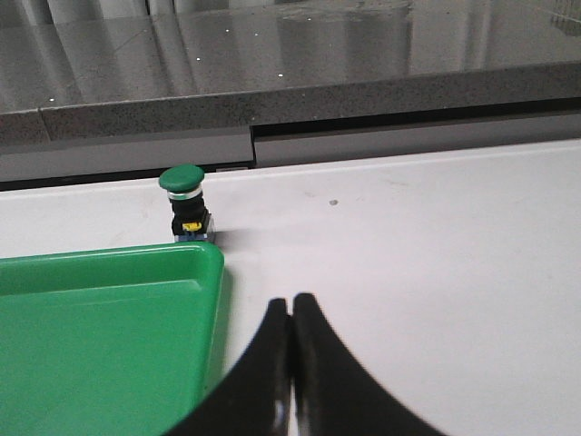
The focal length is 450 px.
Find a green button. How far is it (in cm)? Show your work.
Pixel: (184, 177)
Edges: (159, 178), (202, 178)
Apparent size = 202 − 159 = 43 px
Actual size ≈ 3.7 cm
Distance from the camera = focal length × actual size ÷ apparent size = 450 × 3.7 ÷ 43 = 38.7 cm
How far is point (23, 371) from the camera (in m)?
0.31
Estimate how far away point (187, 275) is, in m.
0.38
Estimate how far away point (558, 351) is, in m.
0.29
